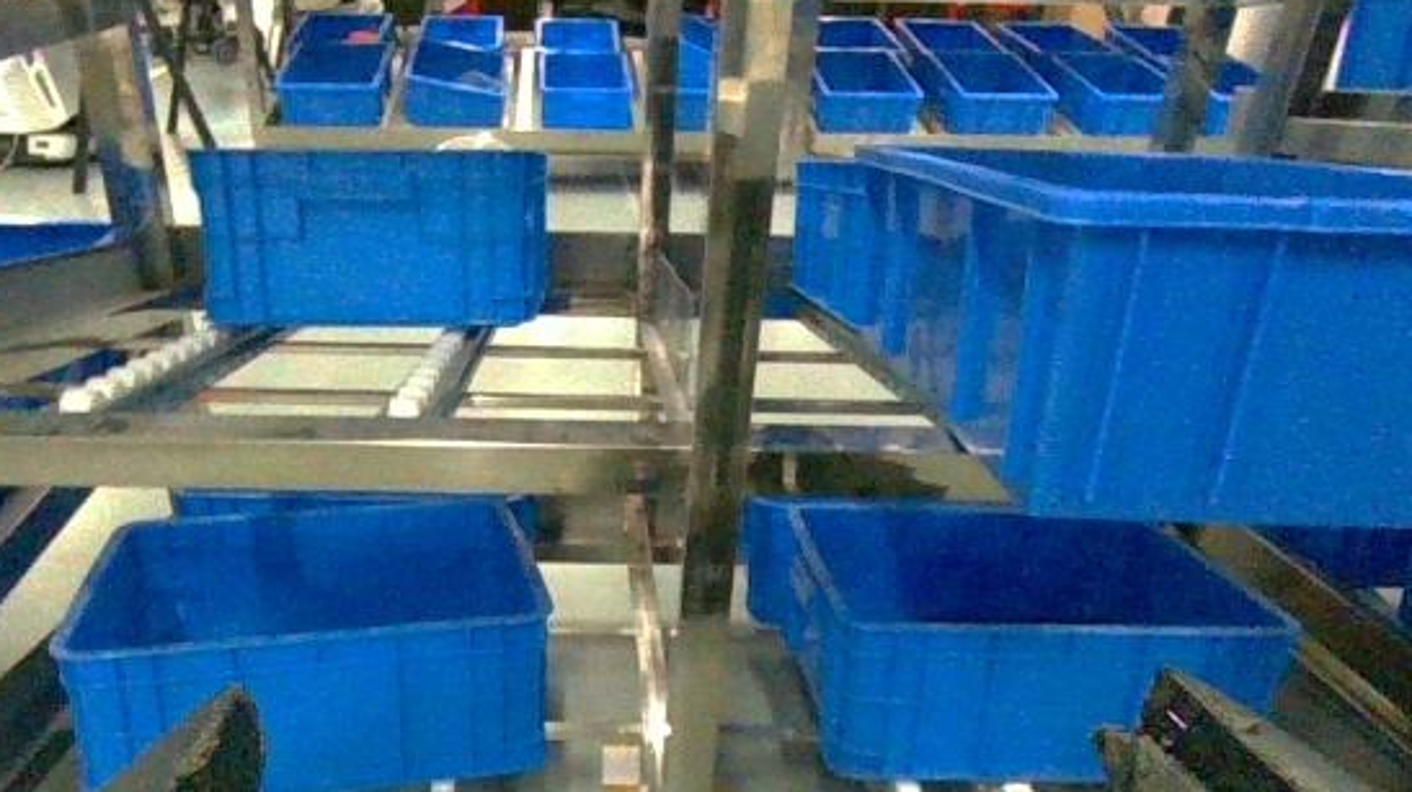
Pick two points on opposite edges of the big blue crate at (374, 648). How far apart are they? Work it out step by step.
Real span ≈ 40.4 cm
Edges: (62, 674), (546, 634)
Apparent span = √((546 − 62)² + (674 − 634)²) = 486 px
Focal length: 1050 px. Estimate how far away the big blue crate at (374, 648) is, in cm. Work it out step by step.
Depth = focal length × real span / apparent span = 1050 × 40.4 / 486 = 87.3 cm
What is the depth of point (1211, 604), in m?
1.080
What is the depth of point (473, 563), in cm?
119.6
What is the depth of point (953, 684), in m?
0.976
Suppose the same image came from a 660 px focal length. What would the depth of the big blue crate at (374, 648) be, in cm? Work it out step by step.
Depth = focal length × real span / apparent span = 660 × 40.4 / 486 = 54.9 cm
